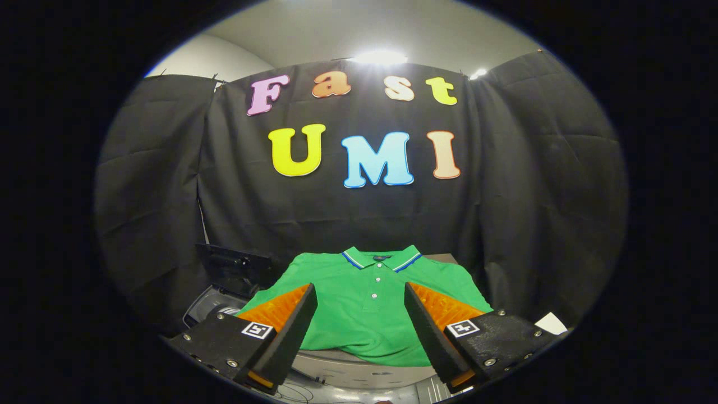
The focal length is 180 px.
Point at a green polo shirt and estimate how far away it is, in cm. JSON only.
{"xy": [362, 326], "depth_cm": 20.4}
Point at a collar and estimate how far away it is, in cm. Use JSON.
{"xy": [402, 258], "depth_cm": 37.1}
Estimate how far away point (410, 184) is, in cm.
90.1
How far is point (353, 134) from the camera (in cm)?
88.2
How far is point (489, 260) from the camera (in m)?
0.779
